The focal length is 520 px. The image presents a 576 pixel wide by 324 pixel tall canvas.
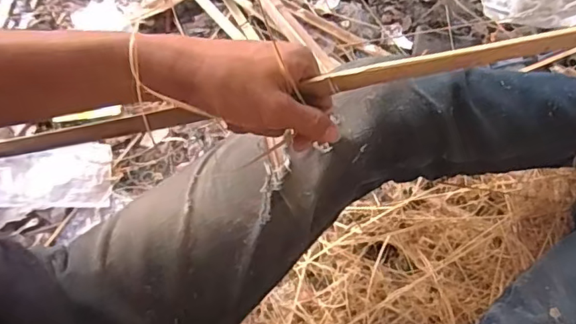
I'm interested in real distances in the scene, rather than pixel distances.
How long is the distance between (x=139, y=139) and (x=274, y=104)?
0.562 m

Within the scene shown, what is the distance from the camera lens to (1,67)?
36.5 centimetres

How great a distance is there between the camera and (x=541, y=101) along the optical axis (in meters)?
0.590

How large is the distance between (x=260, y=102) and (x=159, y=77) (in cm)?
6.9

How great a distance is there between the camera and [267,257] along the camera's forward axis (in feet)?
1.701

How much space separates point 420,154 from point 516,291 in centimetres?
19.4

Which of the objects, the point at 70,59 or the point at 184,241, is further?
the point at 184,241

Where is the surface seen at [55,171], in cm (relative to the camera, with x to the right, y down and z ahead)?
(-34.8, 1.3, 84.7)

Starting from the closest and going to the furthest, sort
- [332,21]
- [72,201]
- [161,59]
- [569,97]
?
[161,59] → [569,97] → [72,201] → [332,21]

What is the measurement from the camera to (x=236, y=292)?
509 mm

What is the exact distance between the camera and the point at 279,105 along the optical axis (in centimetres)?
37.4

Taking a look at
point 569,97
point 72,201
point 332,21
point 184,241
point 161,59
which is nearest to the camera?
point 161,59

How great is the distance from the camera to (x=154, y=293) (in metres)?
0.482

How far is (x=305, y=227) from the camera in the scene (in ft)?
1.706

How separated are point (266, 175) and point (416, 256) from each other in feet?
1.175

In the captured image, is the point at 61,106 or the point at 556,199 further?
the point at 556,199

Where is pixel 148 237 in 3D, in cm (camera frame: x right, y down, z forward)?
(-12.3, 6.7, 49.3)

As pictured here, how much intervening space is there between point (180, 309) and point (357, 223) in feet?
1.138

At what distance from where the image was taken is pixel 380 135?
1.683ft

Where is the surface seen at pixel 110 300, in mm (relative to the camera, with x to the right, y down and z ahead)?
(-149, 118, 474)

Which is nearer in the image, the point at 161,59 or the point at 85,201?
the point at 161,59

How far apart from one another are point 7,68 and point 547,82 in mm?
546

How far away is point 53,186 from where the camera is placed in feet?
2.730
